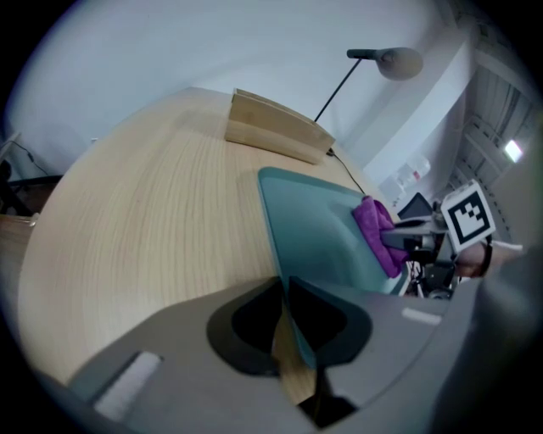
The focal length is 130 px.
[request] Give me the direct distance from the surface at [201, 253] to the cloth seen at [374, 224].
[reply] 25.3 cm
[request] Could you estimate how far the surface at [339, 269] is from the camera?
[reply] 14.3 cm
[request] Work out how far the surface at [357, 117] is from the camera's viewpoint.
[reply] 70.3 cm
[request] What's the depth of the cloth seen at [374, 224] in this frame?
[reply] 18.8 cm
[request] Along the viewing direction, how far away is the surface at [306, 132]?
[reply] 22.1 cm
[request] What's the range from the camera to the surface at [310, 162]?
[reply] 29.0 cm
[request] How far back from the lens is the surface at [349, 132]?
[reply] 80.5 cm
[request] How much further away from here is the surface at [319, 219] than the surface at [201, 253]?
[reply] 8.8 cm
